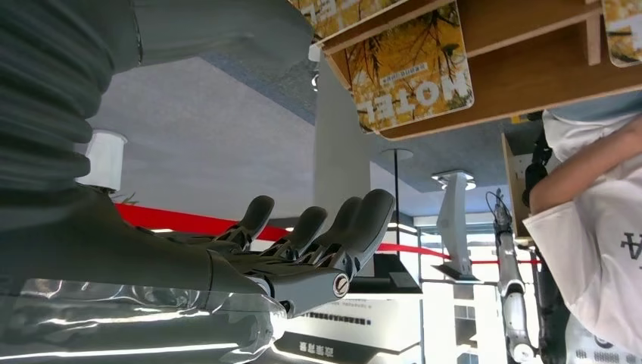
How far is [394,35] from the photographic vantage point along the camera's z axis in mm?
145

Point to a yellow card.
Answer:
(412, 71)
